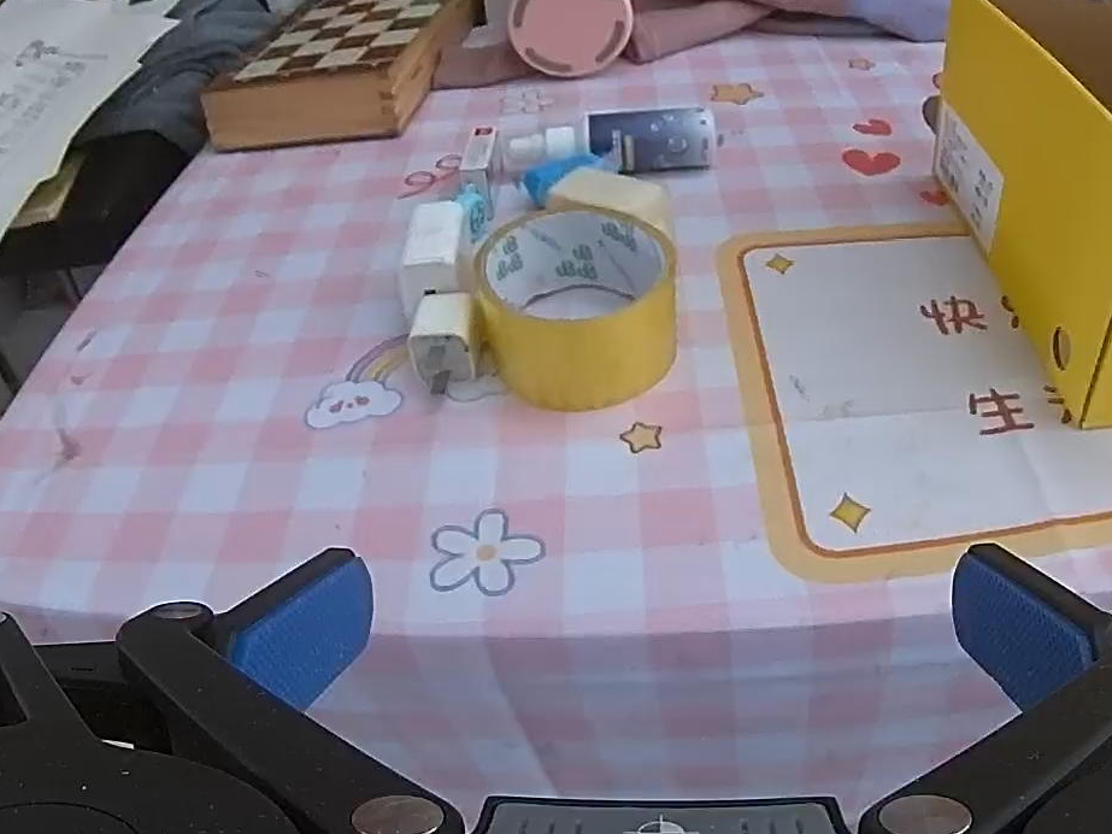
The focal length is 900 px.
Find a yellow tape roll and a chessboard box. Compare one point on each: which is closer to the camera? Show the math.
Yellow tape roll: at (577, 286), depth ≈ 42.6 cm
Chessboard box: at (349, 69), depth ≈ 54.9 cm
Comparison: 42.6 < 54.9
Closer to the camera: yellow tape roll
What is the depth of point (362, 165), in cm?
54.4
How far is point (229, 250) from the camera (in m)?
0.474
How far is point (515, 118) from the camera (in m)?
0.582
